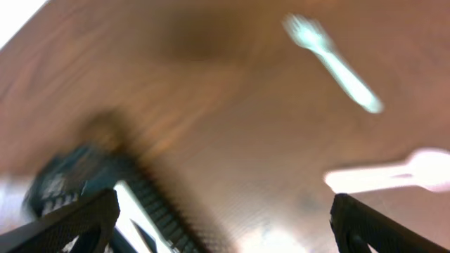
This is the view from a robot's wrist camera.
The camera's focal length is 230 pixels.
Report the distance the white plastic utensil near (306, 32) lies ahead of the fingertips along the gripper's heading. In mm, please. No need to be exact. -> About 290 mm
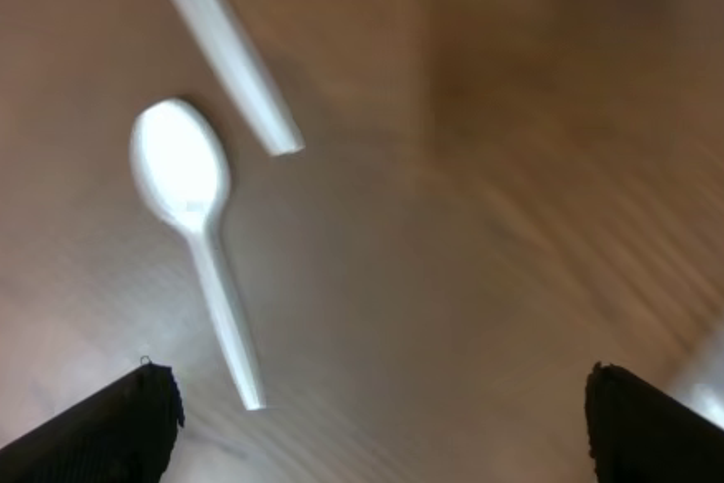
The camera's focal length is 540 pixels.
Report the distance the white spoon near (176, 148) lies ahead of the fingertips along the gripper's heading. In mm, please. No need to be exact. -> About 192 mm
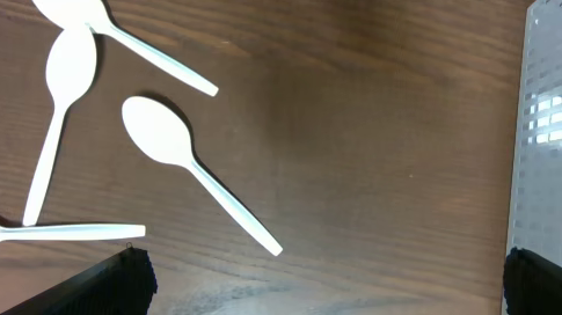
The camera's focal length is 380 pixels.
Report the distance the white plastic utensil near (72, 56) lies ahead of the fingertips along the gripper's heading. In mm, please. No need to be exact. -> About 226 mm
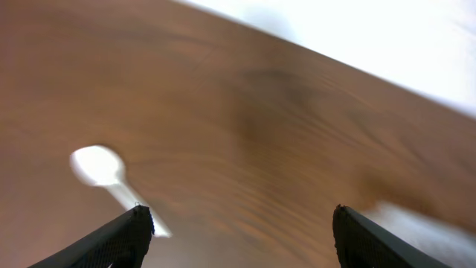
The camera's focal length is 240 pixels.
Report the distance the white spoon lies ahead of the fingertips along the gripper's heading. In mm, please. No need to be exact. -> About 219 mm
